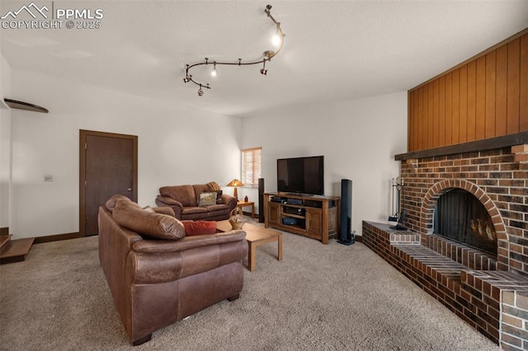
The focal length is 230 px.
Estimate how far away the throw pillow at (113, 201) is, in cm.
242.4
